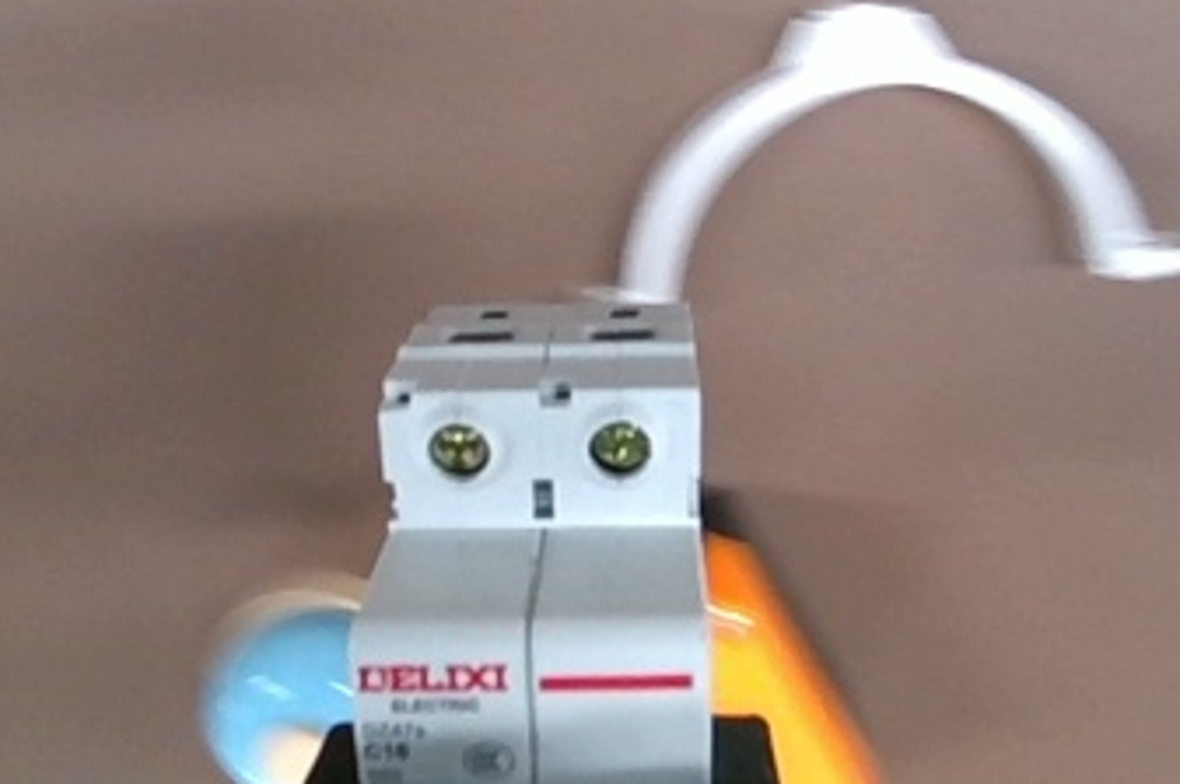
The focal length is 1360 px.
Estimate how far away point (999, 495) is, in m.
0.369
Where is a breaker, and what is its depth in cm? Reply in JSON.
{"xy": [530, 631], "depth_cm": 13.5}
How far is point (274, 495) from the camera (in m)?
0.373
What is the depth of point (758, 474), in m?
0.368
